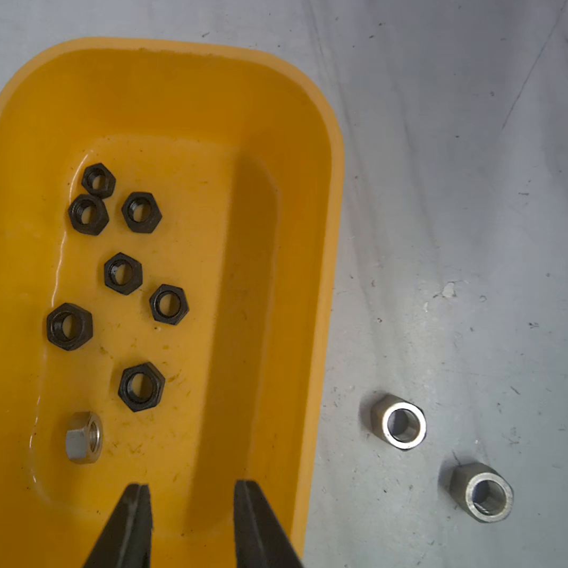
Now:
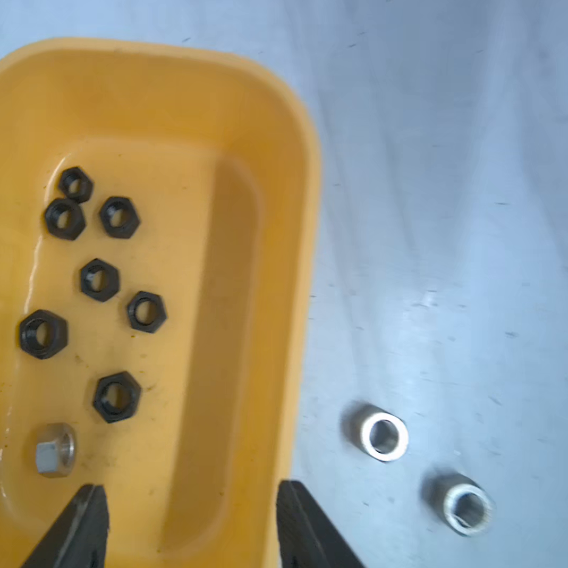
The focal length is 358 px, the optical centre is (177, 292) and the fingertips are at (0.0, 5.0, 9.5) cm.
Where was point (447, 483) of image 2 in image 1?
[466, 471]
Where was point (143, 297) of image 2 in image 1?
[166, 290]
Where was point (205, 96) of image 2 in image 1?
[223, 93]
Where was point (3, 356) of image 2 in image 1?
[32, 348]
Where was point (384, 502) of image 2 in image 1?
[403, 489]
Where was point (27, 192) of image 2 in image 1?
[53, 189]
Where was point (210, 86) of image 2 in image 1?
[228, 84]
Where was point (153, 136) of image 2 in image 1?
[173, 133]
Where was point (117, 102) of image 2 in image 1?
[140, 99]
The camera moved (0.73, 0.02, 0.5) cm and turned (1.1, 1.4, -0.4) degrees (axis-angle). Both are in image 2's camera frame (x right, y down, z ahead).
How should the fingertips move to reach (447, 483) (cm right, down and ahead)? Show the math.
Match in image 1: (466, 471)
Lens distortion: small
Corrected for the turn = (466, 471) rotated by (-1.1, -1.4, 0.4) degrees = (453, 478)
Parallax in x = 453 − 447 = 6 px, too small to triangulate
Depth by eye ≈ 18.6 cm
Right of the camera ≈ 14.0 cm
Down from the camera ≈ 9.3 cm
Offset = (right, down, depth) − fingertips = (14.0, 9.3, 18.6) − (0.0, 5.0, 9.5) = (14.0, 4.3, 9.1) cm
Is that point where the fingertips would close? no
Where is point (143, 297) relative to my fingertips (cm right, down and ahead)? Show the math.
Match in image 1: (166, 290)
Lens distortion: small
Corrected for the turn = (166, 290) rotated by (-1.1, -1.4, 0.4) degrees = (157, 297)
Parallax in x = 157 − 143 = 14 px
Pixels from centre = 157 − 177 = -20 px
Depth = (focal length × move right − pixels from centre × move ahead) / parallax = (358 × 0.73 − (-20) × 0.5) / 14 = (261.34 − (-10)) / 14 = 271.34 / 14 = 19.4 cm
Right of the camera = (x − centre x) × depth / focal length = (143 − 177) × 19.4 / 358 = -1.8 cm
Down from the camera = (y − centre y) × depth / focal length = (297 − 292) × 19.4 / 358 = 0.3 cm
Offset = (right, down, depth) − fingertips = (-1.8, 0.3, 19.4) − (0.0, 5.0, 9.5) = (-1.8, -4.7, 9.9) cm
Is that point where the fingertips would close? no
